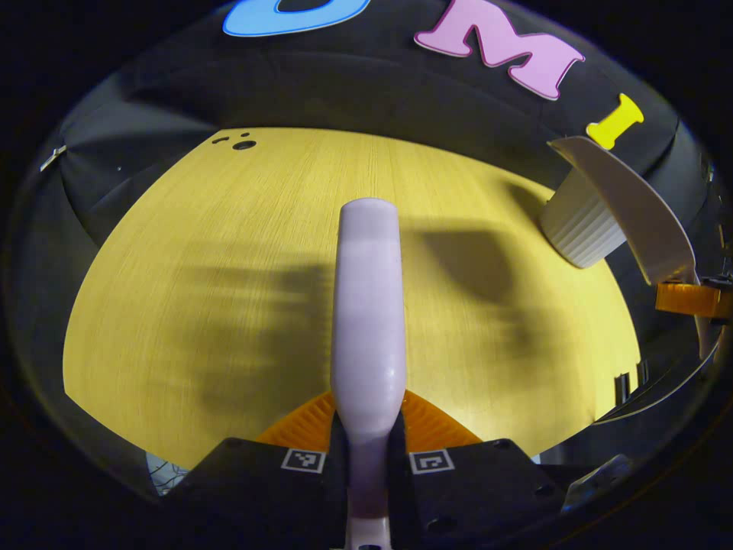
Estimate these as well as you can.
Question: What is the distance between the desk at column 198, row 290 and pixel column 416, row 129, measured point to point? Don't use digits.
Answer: Sixty-one centimetres

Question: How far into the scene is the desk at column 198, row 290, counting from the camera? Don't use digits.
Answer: Twenty-three centimetres

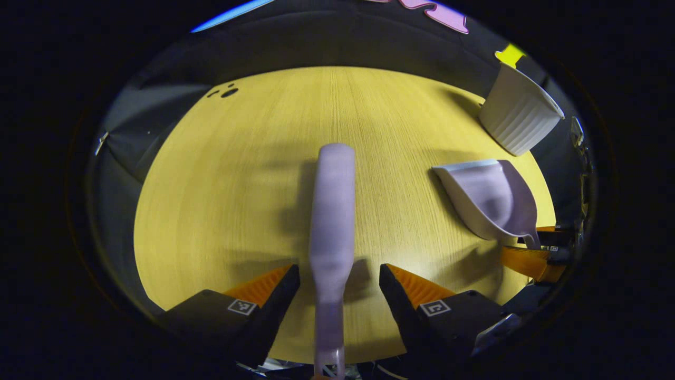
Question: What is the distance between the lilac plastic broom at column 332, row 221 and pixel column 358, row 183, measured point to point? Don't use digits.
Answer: Nine centimetres

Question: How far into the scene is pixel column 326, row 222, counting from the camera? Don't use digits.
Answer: Thirteen centimetres

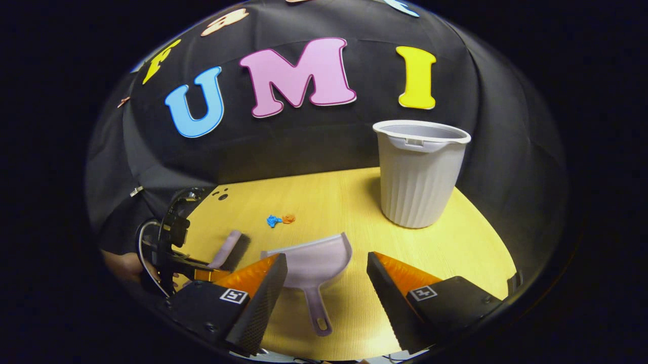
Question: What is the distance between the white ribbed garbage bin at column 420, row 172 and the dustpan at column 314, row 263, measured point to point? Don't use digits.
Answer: Thirty-one centimetres

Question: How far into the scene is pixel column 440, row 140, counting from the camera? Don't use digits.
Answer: Twenty-three centimetres

